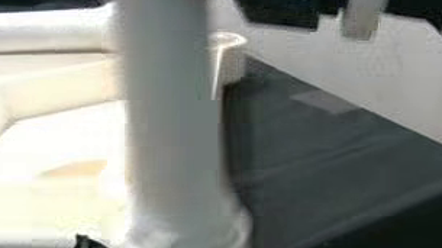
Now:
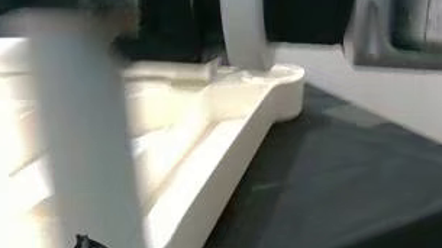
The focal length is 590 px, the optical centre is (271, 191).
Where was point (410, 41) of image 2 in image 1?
moved
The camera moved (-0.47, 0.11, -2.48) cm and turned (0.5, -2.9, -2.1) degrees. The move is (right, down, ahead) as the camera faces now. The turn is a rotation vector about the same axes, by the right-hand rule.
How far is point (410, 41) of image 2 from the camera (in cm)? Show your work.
In image 1: it moved, so can't triangulate
Depth by eye: about 15.3 cm
